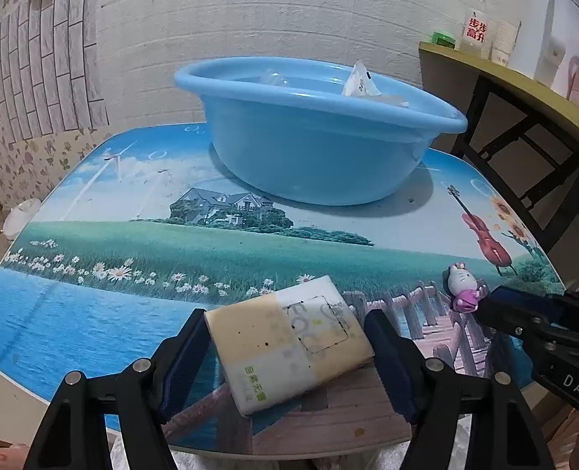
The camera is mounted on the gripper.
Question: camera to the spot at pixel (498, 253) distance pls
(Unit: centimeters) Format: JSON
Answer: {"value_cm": 19.2}

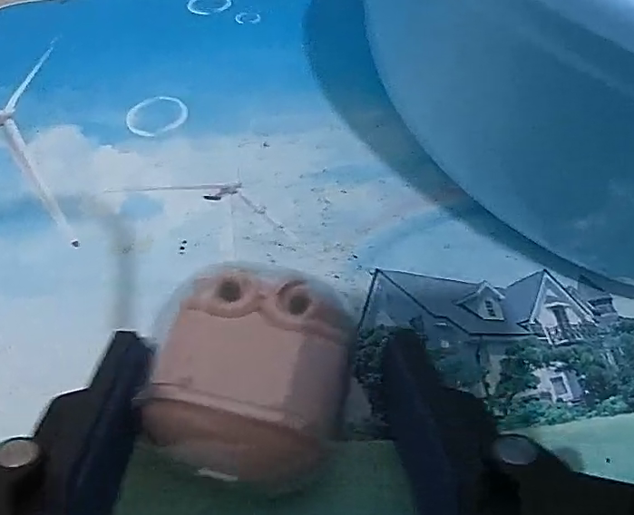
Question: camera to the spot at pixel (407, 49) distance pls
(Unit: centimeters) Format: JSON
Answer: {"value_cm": 13.4}

